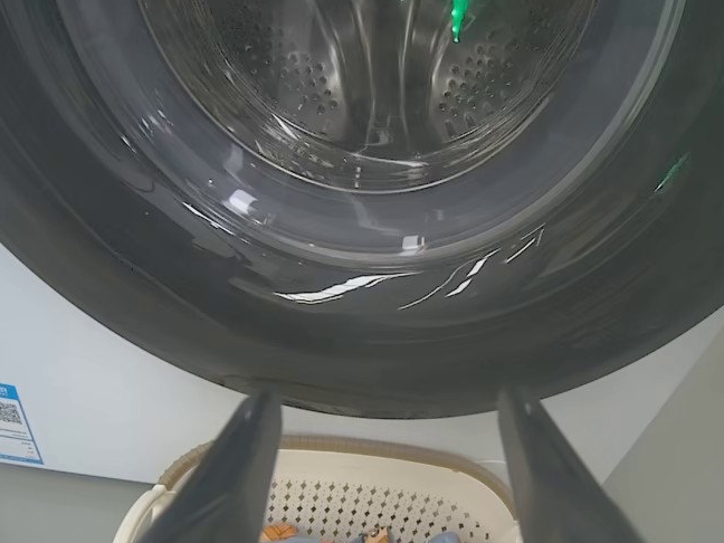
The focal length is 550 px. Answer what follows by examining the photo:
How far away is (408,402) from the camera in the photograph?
14.36 inches

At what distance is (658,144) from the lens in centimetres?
27.7

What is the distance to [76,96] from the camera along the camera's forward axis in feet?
1.003

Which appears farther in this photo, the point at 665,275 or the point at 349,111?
the point at 349,111

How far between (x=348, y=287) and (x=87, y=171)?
0.519 ft

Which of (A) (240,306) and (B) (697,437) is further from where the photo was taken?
(B) (697,437)

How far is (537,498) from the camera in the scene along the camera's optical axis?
0.080 meters

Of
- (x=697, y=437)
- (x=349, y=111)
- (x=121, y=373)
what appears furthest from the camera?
(x=697, y=437)

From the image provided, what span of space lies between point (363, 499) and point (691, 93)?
0.389m

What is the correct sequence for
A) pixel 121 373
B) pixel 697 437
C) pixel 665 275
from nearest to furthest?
pixel 665 275 < pixel 121 373 < pixel 697 437

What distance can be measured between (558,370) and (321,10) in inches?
10.03

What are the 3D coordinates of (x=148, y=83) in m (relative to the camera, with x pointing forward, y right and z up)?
(0.322, -0.118, 0.105)

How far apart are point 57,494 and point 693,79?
585 mm

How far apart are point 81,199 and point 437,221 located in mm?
206

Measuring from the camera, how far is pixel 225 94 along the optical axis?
0.341 meters

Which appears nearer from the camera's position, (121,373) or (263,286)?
(263,286)

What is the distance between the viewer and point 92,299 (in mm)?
342

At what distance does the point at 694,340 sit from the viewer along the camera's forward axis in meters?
0.372

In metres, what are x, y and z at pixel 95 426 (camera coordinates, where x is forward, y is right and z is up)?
(0.458, -0.217, -0.128)

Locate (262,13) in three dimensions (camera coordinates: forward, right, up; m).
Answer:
(0.321, -0.055, 0.144)

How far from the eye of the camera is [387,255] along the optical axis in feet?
1.152

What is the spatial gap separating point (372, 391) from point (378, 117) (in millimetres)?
176

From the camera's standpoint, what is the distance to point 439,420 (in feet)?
1.439
